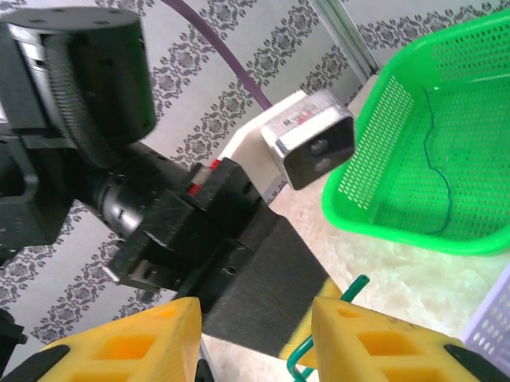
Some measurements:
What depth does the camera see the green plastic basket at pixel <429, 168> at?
496 millimeters
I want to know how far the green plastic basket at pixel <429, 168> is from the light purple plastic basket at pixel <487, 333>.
271 millimeters
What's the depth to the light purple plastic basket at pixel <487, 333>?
297 millimeters
